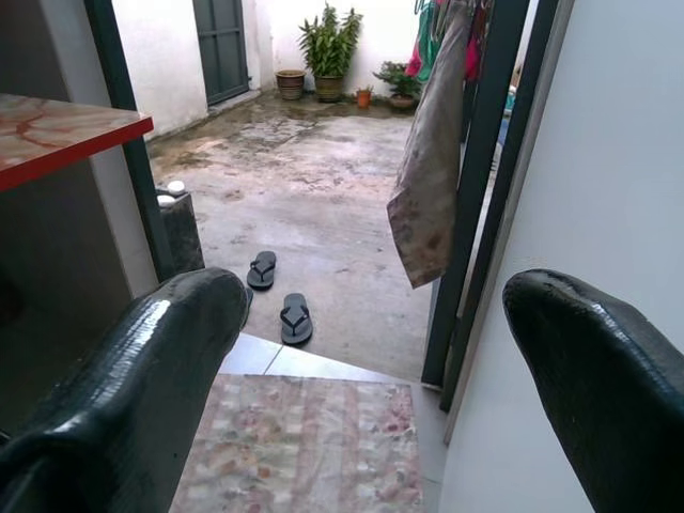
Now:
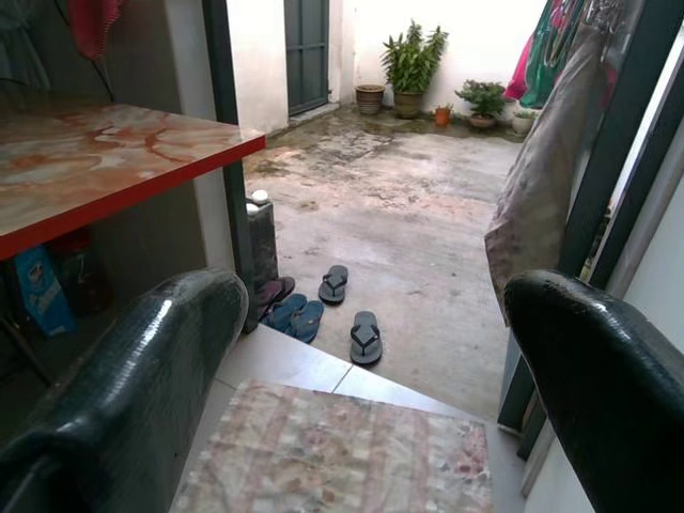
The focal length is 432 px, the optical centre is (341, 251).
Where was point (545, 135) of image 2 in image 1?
[430, 105]
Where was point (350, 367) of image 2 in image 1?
[280, 348]
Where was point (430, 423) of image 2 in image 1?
[359, 391]
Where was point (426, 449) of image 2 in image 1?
[357, 415]
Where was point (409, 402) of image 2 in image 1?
[340, 374]
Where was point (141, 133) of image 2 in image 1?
[13, 120]
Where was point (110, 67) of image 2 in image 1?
out of view
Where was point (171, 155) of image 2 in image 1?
[44, 141]
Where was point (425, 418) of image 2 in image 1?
[355, 387]
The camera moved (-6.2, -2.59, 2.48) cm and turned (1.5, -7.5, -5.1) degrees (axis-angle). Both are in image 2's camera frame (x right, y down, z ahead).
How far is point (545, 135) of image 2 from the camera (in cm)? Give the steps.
In image 1: (430, 105)
Lens distortion: small
Without the rotation = (430, 105) rotated by (-1.5, 7.5, 5.1) degrees = (503, 123)
Disparity in x = 503 - 545 = -42 px
Pixels from centre = 503 - 341 = 162 px
Depth = (focal length × move right - pixels from centre × move ahead) / disparity = (432 × (-6.2) - 162 × 2.48) / (-42) = (-2678.4 - 401.76) / (-42) = -3080.16 / (-42) = 73.3 cm
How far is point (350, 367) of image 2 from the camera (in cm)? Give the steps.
In image 1: (280, 348)
Lens distortion: small
Without the rotation = (280, 348) rotated by (-1.5, 7.5, 5.1) degrees = (328, 356)
Disparity in x = 328 - 350 = -22 px
Pixels from centre = 328 - 341 = -13 px
Depth = (focal length × move right - pixels from centre × move ahead) / disparity = (432 × (-6.2) - (-13) × 2.48) / (-22) = (-2678.4 - (-32.24)) / (-22) = -2646.16 / (-22) = 120.3 cm
